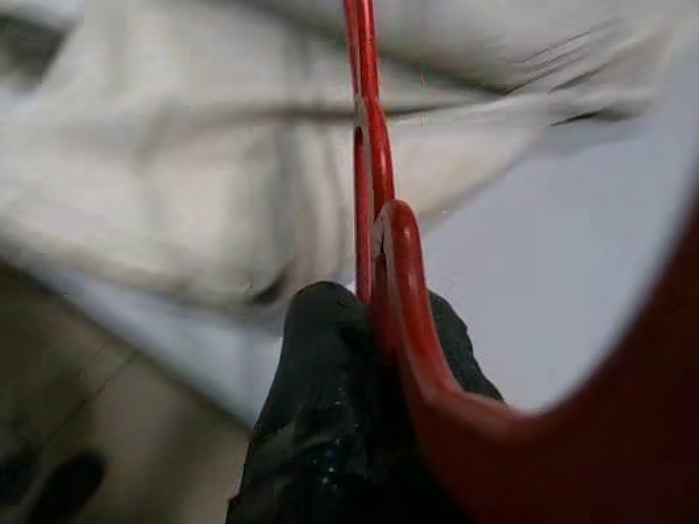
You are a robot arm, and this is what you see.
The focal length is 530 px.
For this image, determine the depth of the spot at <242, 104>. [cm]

22.9

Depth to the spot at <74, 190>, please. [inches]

7.7

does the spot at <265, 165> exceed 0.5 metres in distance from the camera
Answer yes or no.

no

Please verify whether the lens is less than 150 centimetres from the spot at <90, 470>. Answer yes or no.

yes

